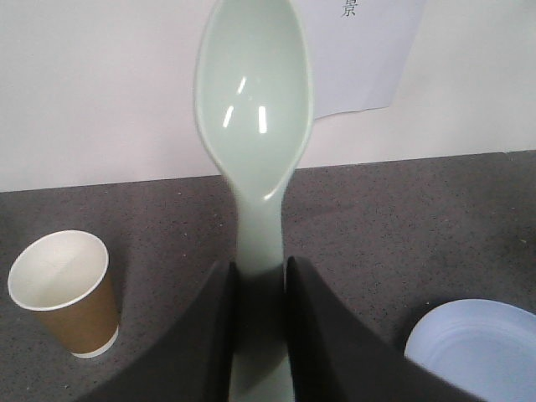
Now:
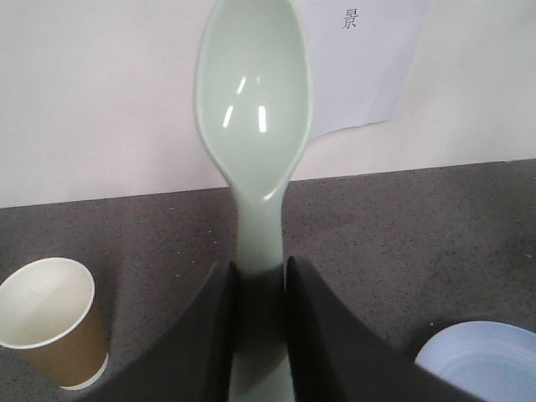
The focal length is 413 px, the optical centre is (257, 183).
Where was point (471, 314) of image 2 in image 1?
[466, 294]
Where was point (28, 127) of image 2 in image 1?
[43, 112]
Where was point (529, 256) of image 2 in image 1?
[524, 241]
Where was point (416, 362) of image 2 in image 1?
[412, 336]
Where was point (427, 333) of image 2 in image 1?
[423, 311]
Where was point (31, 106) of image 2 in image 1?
[46, 92]
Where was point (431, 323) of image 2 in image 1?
[427, 302]
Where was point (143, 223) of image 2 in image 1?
[151, 206]
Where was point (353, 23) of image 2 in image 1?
[352, 12]
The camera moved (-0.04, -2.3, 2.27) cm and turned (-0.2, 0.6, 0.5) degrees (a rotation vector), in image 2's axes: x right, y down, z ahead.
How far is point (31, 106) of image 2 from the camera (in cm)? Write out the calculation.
Match in image 1: (46, 92)
Lens distortion: small
Corrected for the turn = (46, 92) rotated by (0.2, -0.6, -0.5) degrees = (40, 92)
Parallax in y = 92 - 106 = -14 px
Pixels from centre = 92 - 183 = -91 px
Depth = (focal length × move down - pixels from centre × move ahead) / parallax = (413 × (-2.3) - (-91) × 2.27) / (-14) = (-949.9 - (-206.57)) / (-14) = -743.33 / (-14) = 53.1 cm
